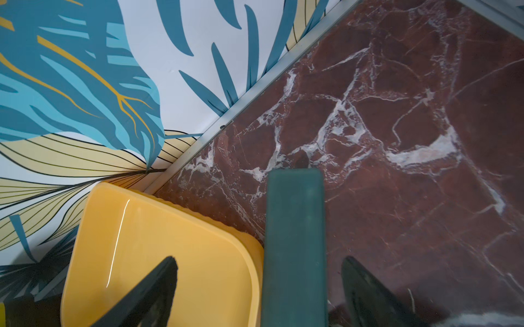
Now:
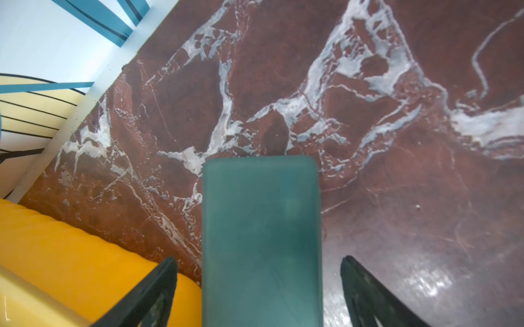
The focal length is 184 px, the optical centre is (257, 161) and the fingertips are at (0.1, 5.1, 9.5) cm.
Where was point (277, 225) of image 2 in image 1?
[302, 199]
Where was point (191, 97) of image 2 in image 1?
[259, 142]
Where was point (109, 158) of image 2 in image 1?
[211, 172]
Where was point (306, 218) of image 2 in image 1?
[317, 198]
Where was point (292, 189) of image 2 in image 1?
[311, 183]
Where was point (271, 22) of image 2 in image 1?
[301, 110]
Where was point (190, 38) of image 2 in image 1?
[261, 115]
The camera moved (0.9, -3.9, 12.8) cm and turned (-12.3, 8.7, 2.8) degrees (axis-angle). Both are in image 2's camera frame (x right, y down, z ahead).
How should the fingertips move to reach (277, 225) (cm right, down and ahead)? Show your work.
Same point in image 1: (302, 199)
Lens distortion: small
Without the rotation = (302, 199) rotated by (12.3, -8.7, -2.8) degrees = (273, 157)
Disparity in y = 157 − 225 = -68 px
Pixels from centre = 157 − 161 = -4 px
Depth = (focal length × move down − pixels from centre × move ahead) / disparity = (184 × (-3.9) − (-4) × 12.8) / (-68) = (-717.6 − (-51.2)) / (-68) = -666.4 / (-68) = 9.8 cm
Right of the camera ≈ 1.1 cm
Down from the camera ≈ 3.2 cm
From the fingertips = (right, down, depth) − fingertips = (1.1, 3.2, 9.8) − (0.1, 5.1, 9.5) = (1.0, -1.9, 0.3) cm
Would closing now pinch that exact spot? maybe
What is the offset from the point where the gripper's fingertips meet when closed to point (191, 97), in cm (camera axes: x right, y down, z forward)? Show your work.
Same point in image 1: (259, 142)
Lens distortion: small
Without the rotation = (259, 142) rotated by (12.3, -8.7, -2.8) degrees = (228, 101)
Disparity in x = 228 − 191 = 37 px
Pixels from centre = 228 − 257 = -29 px
Depth = (focal length × move right − pixels from centre × move ahead) / disparity = (184 × 0.9 − (-29) × 12.8) / 37 = (165.6 − (-371.2)) / 37 = 536.8 / 37 = 14.5 cm
Right of the camera ≈ -5.2 cm
Down from the camera ≈ -4.6 cm
From the fingertips = (right, down, depth) − fingertips = (-5.2, -4.6, 14.5) − (0.1, 5.1, 9.5) = (-5.3, -9.7, 5.0) cm
Would closing now pinch that exact spot? no
